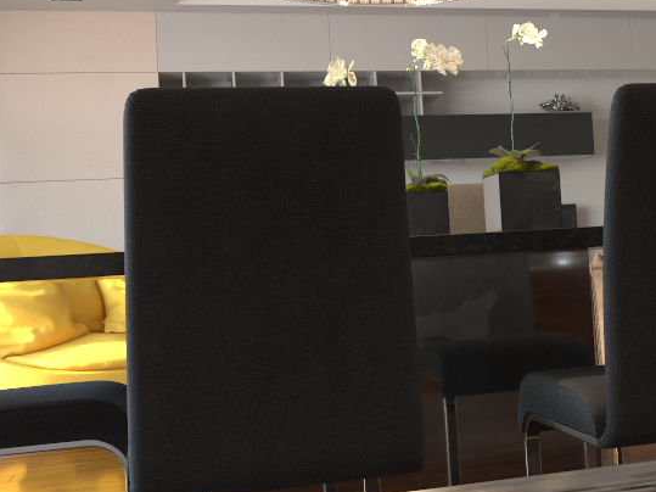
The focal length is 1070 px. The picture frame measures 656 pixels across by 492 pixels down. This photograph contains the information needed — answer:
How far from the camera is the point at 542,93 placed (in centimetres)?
814

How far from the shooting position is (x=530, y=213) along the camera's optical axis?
2.45 metres

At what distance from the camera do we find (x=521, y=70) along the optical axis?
25.3 ft

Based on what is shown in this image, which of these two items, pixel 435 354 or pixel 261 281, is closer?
pixel 261 281

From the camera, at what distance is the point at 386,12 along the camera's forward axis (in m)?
7.58

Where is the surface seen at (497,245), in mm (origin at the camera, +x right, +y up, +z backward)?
(315, 0, -1998)

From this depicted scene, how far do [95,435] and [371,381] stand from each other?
2.74 ft

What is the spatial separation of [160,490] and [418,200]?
3.56 ft

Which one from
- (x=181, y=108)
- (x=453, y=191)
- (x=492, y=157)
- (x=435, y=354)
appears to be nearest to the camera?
(x=181, y=108)

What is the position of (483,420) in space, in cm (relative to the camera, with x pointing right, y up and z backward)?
(35, -40, -246)

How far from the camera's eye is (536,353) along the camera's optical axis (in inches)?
97.4

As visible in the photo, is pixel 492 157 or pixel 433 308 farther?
pixel 492 157

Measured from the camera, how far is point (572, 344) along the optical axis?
8.15ft

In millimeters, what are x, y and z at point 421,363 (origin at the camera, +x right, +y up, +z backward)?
(211, -267, -2443)

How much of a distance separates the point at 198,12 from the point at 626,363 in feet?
20.5

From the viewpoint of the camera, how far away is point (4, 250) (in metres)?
5.95

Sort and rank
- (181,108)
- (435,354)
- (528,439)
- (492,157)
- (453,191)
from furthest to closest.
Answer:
(492,157) → (453,191) → (435,354) → (528,439) → (181,108)

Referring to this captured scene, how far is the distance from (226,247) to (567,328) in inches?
47.1

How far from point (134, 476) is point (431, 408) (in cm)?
102

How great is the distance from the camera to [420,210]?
244 centimetres

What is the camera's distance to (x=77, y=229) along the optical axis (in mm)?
7355

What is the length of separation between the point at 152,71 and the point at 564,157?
2975mm

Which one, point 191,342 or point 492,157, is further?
point 492,157
